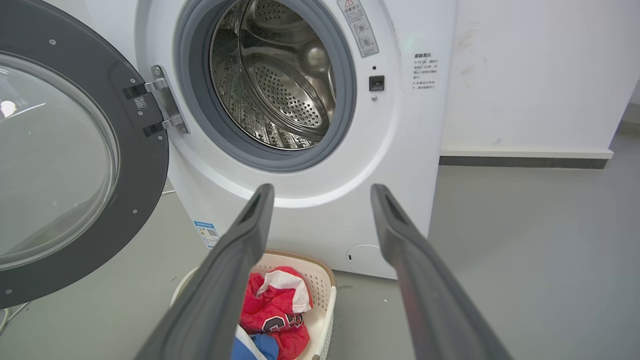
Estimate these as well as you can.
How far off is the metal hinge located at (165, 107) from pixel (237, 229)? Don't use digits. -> Fifty-two centimetres.
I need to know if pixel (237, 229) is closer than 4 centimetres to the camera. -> No.
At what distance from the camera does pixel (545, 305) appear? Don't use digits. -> Fifty-two centimetres.
